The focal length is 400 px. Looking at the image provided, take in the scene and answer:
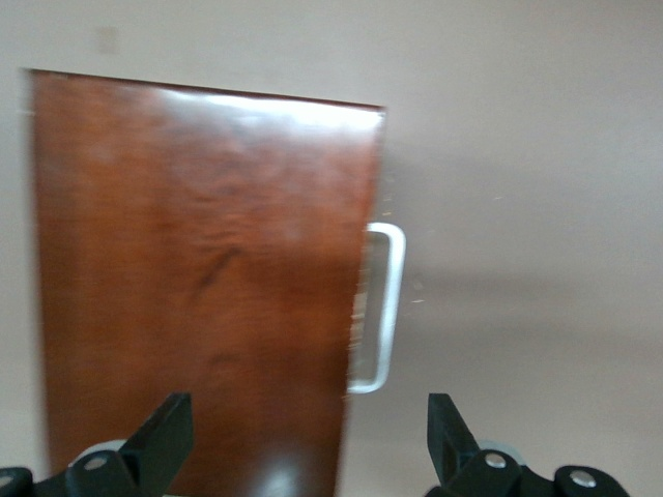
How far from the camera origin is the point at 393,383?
557 millimetres

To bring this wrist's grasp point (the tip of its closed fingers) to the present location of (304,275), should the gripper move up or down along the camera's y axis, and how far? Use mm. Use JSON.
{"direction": "up", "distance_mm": 45}

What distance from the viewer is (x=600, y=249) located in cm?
52.0

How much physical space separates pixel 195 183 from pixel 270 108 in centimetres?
7.7

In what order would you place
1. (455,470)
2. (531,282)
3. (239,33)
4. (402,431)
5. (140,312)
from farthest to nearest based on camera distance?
(402,431), (531,282), (239,33), (140,312), (455,470)

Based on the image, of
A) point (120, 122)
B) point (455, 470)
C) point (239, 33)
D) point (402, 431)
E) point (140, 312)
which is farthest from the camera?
point (402, 431)

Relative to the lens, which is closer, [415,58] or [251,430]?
[251,430]

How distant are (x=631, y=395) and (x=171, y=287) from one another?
0.620 metres

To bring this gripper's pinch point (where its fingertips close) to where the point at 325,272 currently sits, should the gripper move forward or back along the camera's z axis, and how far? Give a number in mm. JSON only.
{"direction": "forward", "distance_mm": 141}

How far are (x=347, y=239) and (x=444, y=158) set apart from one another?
0.258 meters

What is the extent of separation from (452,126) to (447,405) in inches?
16.53

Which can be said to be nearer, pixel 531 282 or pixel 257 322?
pixel 257 322

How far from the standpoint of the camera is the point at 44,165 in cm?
28.7

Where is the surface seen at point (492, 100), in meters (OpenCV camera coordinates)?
(0.189, -0.182, 0.479)

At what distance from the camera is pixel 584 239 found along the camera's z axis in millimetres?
518

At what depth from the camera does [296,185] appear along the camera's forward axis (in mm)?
291

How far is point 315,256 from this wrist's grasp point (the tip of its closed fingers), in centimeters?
15.0

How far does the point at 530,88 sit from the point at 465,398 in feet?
1.346

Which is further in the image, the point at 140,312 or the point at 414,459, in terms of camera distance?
the point at 414,459

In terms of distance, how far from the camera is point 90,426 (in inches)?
12.83

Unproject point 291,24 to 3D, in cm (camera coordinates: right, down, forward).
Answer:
(-5.0, -26.4, 46.0)

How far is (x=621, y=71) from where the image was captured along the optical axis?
0.477 m

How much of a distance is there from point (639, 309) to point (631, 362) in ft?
0.254

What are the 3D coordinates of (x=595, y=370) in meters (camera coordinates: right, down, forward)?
(0.360, 0.162, 0.550)

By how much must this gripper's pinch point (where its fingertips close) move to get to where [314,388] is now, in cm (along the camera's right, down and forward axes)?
(-0.6, 4.7, 15.8)

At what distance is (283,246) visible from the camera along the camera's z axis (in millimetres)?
300

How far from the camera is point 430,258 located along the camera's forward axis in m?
0.524
